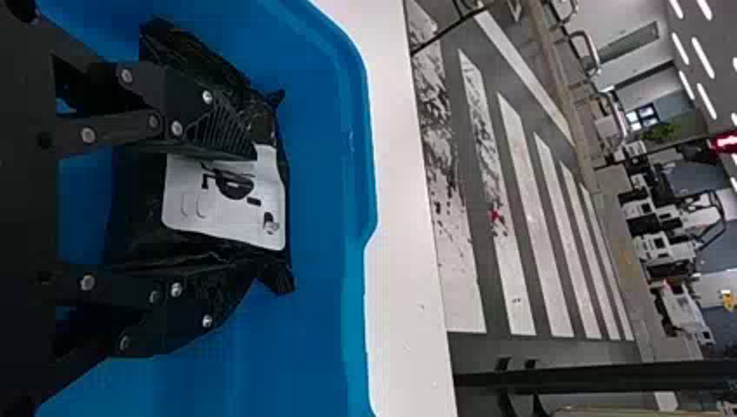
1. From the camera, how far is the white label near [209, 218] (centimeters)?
Approximately 15.7 centimeters.
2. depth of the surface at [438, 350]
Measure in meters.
Approximately 0.303 meters.
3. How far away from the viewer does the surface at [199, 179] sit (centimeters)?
Approximately 15.8 centimeters.
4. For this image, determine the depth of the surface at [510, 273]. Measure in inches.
Approximately 88.9 inches.
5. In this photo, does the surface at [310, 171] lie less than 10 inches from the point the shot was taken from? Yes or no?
Yes.
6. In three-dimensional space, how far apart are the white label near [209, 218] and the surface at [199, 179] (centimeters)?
Approximately 1.7 centimeters.
